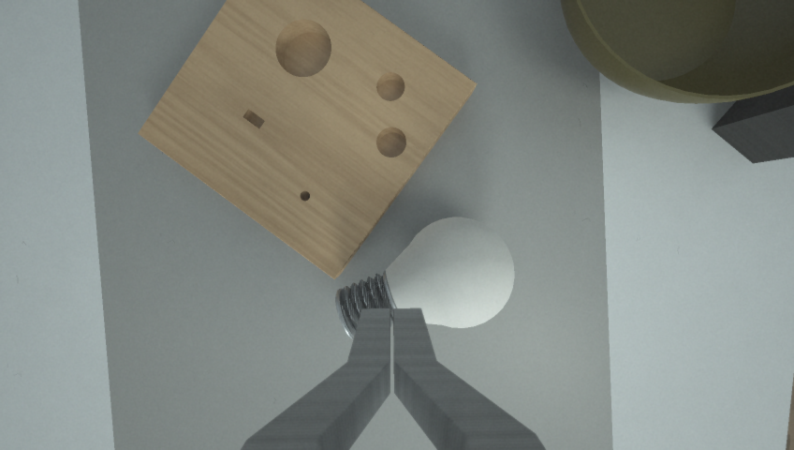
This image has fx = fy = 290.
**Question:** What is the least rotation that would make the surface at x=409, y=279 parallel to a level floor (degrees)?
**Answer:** 35

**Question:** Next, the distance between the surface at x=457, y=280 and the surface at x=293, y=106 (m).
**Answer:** 0.120

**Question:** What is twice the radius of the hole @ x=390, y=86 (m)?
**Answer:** 0.015

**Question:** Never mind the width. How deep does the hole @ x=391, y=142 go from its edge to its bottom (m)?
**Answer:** 0.010

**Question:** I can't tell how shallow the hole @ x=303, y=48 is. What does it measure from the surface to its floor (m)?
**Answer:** 0.011

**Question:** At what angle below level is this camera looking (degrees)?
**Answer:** 87

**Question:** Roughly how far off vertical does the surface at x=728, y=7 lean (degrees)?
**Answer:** 90

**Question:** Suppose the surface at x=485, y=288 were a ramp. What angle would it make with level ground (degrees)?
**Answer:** 17

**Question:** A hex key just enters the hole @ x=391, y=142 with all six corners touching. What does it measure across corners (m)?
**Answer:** 0.016

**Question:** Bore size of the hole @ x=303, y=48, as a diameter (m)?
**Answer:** 0.029

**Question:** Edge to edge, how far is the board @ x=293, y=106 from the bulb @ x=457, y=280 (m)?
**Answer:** 0.009

